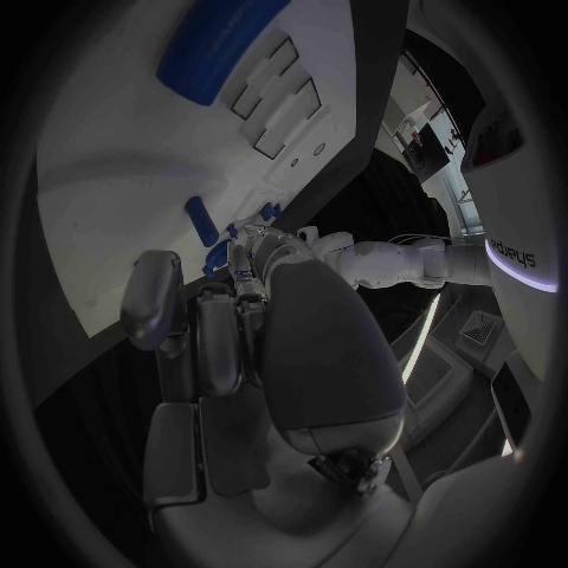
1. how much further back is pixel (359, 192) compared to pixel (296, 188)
78.2 centimetres
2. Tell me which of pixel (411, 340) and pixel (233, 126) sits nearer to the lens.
Pixel (233, 126)
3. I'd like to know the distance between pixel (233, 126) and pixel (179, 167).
5.3 centimetres
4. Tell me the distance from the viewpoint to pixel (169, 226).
12.7 centimetres
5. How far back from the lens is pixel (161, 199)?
9.8 centimetres
